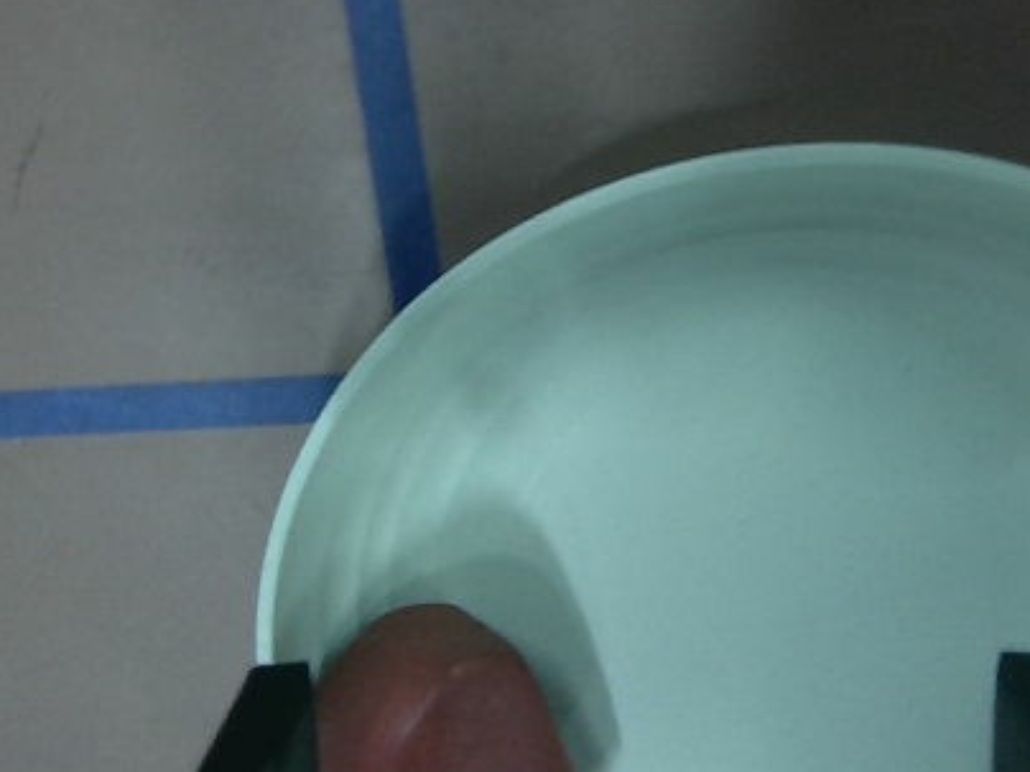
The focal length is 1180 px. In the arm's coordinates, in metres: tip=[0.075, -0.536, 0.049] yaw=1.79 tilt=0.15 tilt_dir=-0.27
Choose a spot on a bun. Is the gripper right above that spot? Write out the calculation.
Bun: at (457, 757)
Spot straight below the gripper: (647, 522)
Error right in the image ~ -0.030 m
Error up in the image ~ -0.022 m
Image right, in the arm's axes = (cos(yaw), sin(yaw)) = (cos(1.79), sin(1.79)) = (-0.217, 0.976)
Image up, in the arm's axes = (-sin(yaw), cos(yaw)) = (-0.976, -0.217)
Move = error right * image right + error up * image up = -0.030 * (-0.217, 0.976) + (-0.022) * (-0.976, -0.217) = (0.028, -0.025) m
Target = tip + move = (0.075, -0.536) + (0.028, -0.025) = (0.103, -0.561) m
Distance to move = sqrt(0.028**2 + (-0.025)**2) = 0.038 m
Lined up (within 0.02 m)? 0.038 >= 0.02, so no
